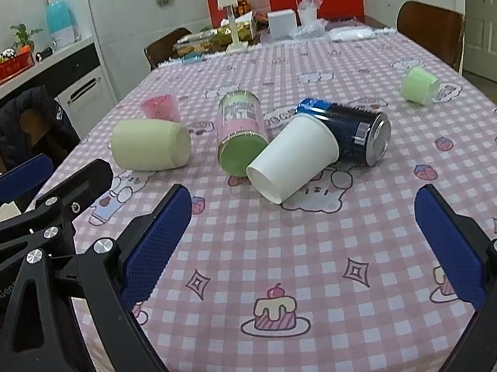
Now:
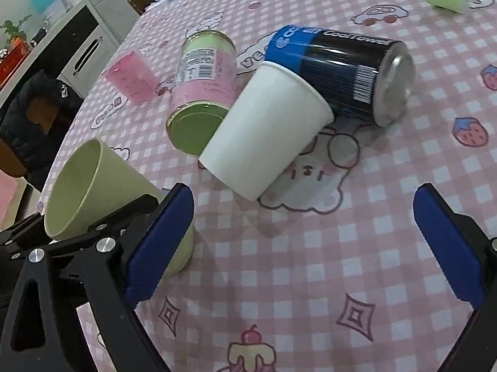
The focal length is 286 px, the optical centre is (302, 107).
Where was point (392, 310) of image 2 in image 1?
[380, 266]
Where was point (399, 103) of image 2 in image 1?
[381, 152]
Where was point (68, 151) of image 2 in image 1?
[79, 160]
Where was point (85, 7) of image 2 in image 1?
[93, 45]
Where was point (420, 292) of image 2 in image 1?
[398, 255]
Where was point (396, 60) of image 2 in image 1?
[381, 123]
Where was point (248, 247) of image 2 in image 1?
[273, 232]
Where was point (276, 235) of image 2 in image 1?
[295, 225]
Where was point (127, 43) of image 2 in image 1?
[142, 89]
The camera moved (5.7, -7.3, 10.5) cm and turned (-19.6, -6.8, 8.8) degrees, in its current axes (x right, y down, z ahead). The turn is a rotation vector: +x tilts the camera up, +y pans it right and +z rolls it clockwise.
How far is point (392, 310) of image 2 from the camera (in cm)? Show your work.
Match in image 1: (380, 266)
Lens distortion: too large to triangulate
Depth by eye ≈ 13.1 cm
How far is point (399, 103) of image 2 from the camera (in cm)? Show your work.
Match in image 1: (381, 152)
Lens distortion: small
Corrected for the turn = (381, 152) rotated by (19.6, 6.8, -8.8) degrees = (419, 37)
Parallax in y = 37 − 103 = -66 px
Pixels from centre = 37 − 107 = -70 px
Depth = (focal length × move down − pixels from centre × move ahead) ÷ parallax = (286 × (-7.3) − (-70) × 10.5) ÷ (-66) = (-2087.8 − (-735)) ÷ (-66) = -1352.8 ÷ (-66) = 20.5 cm
